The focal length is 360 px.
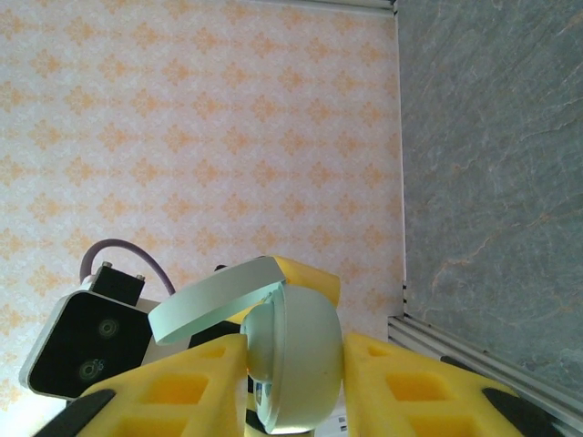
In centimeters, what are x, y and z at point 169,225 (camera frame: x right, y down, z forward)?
(-25.8, 2.0, 73.1)

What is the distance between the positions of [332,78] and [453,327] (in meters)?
0.573

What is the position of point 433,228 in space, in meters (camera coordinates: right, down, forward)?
(0.244, 0.024, 0.629)

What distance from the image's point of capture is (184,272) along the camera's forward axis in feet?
2.406

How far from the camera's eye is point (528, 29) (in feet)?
1.390

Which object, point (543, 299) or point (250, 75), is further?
point (250, 75)

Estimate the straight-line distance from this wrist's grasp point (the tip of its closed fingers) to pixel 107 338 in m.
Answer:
0.106

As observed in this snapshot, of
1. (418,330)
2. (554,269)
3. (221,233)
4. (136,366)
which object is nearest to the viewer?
(136,366)

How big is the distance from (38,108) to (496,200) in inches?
32.60

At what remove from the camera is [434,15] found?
2.022 feet

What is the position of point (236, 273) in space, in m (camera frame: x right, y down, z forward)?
(-0.015, 0.015, 0.092)

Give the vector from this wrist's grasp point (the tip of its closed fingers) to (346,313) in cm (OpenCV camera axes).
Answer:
(11.5, 18.4, 70.2)

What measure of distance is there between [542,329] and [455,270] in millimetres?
169

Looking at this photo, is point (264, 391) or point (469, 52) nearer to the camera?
point (264, 391)

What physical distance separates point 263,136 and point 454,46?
39.8cm

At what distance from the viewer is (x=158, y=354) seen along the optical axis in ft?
0.543

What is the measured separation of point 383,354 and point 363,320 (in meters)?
0.765

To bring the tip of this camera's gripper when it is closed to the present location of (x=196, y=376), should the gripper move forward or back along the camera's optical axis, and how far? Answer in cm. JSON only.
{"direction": "back", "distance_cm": 2.3}

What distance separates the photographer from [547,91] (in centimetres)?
39.8

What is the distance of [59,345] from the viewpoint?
145 mm

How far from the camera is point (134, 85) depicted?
0.728 meters

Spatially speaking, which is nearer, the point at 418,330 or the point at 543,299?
the point at 543,299

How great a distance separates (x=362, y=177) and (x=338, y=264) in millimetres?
204

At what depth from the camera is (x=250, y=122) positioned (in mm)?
771

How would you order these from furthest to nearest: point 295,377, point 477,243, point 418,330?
point 418,330 > point 477,243 > point 295,377

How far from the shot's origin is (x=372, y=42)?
83.0 cm

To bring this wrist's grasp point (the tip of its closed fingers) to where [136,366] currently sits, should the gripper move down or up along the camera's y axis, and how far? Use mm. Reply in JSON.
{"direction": "down", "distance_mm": 33}
